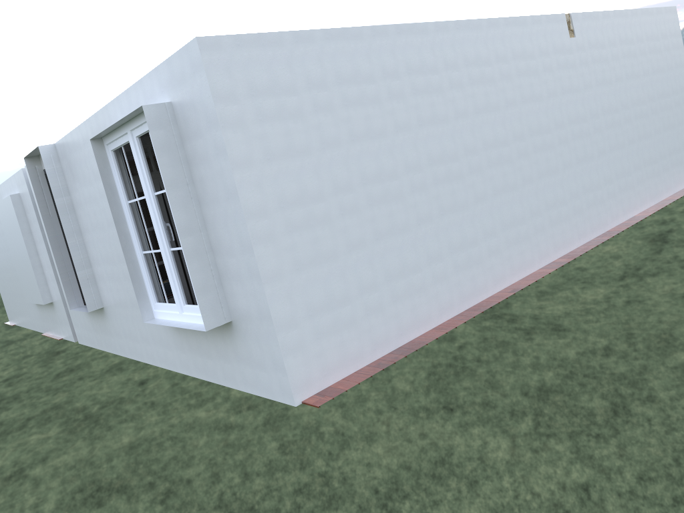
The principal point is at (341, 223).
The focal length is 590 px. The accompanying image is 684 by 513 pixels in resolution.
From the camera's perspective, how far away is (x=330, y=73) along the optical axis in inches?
208

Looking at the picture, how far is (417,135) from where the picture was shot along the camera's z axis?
234 inches

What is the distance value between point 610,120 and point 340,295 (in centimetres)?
549

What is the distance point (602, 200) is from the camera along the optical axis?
8126mm

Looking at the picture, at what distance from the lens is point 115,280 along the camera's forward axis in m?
7.49

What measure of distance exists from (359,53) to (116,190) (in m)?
2.90

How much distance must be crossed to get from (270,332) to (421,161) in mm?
2337

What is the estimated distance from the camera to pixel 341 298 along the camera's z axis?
17.0 feet

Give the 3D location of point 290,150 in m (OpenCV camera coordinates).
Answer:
(-0.43, -0.61, 4.96)

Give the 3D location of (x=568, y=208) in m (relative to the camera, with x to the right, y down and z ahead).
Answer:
(2.89, -0.20, 7.57)

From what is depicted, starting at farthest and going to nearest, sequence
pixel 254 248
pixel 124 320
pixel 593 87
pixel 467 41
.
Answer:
1. pixel 593 87
2. pixel 124 320
3. pixel 467 41
4. pixel 254 248

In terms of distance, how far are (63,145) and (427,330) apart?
527cm

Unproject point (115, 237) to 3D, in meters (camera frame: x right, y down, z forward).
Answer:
(-2.71, 0.17, 7.07)

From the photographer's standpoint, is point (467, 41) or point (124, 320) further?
point (124, 320)

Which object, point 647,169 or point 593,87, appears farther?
point 647,169

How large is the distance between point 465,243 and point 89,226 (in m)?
4.85

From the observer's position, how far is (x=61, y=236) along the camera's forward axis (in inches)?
346

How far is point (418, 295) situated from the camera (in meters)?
5.77

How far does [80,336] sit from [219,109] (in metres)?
6.59

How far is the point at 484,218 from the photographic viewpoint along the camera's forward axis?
6.50m

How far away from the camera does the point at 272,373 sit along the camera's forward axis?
4956 millimetres

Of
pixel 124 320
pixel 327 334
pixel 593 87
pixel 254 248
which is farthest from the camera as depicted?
pixel 593 87

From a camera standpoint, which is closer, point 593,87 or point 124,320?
point 124,320
